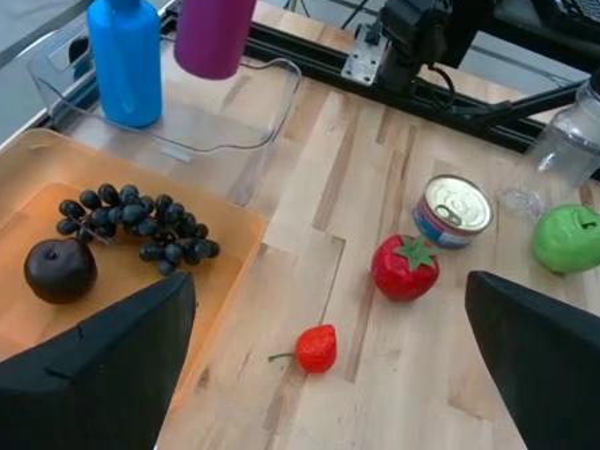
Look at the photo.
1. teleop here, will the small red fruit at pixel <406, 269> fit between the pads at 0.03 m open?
nope
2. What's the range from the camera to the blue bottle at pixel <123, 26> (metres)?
0.44 m
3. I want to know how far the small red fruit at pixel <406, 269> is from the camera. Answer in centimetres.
42 cm
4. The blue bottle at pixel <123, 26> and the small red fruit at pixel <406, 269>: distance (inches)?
15 in
